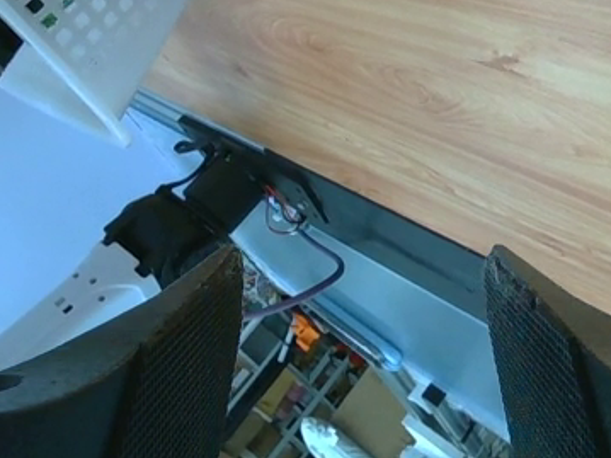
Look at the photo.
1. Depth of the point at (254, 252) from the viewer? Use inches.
Approx. 43.3 in.
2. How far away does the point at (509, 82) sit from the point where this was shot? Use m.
Approx. 0.271 m.
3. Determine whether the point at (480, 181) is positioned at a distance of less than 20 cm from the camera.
No.
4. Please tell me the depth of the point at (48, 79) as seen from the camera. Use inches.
Approx. 20.1 in.
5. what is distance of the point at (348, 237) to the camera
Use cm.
Approx. 63.7 cm.
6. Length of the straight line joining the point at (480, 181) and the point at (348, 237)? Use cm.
Approx. 28.2 cm.
